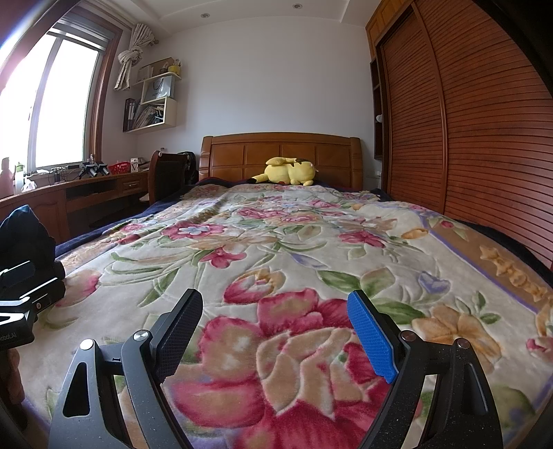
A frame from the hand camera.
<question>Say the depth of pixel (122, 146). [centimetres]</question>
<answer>~160.3 centimetres</answer>
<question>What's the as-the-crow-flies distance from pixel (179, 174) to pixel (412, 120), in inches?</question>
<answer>~64.2 inches</answer>
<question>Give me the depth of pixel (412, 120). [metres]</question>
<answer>~1.010 metres</answer>
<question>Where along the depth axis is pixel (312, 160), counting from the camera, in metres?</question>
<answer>~1.731 metres</answer>
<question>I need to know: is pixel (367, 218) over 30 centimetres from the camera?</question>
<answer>Yes</answer>
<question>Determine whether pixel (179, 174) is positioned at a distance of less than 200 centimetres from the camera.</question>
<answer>Yes</answer>
